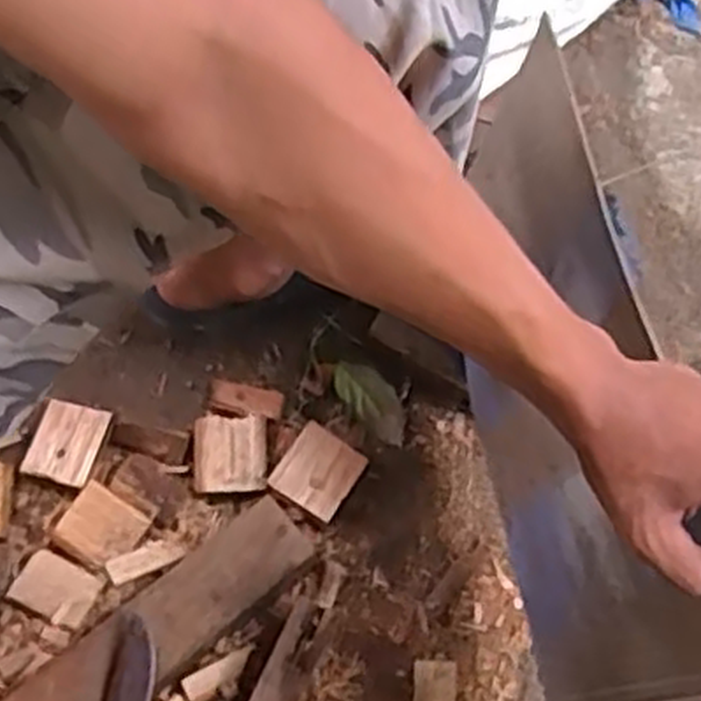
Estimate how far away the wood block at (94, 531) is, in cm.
78.5
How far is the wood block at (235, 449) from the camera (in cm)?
81.4
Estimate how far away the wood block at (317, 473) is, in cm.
79.9
